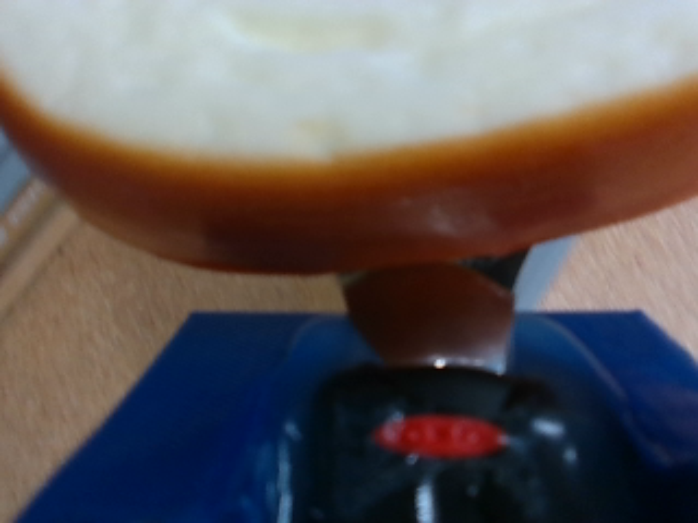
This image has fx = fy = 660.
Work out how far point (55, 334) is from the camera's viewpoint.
about 0.265 metres
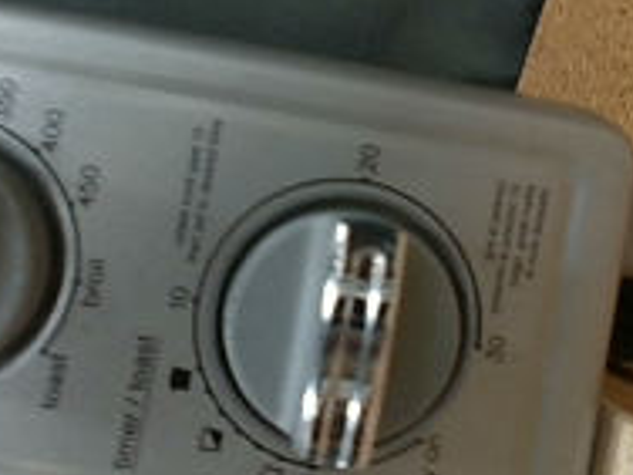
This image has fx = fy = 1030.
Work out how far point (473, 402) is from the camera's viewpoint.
about 0.159 metres
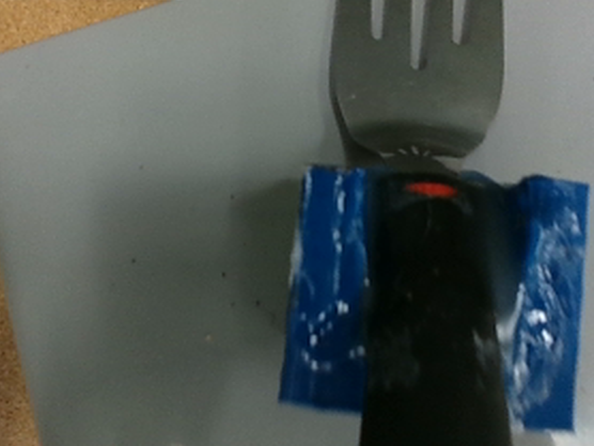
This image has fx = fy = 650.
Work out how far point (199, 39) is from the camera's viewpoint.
about 0.173 metres
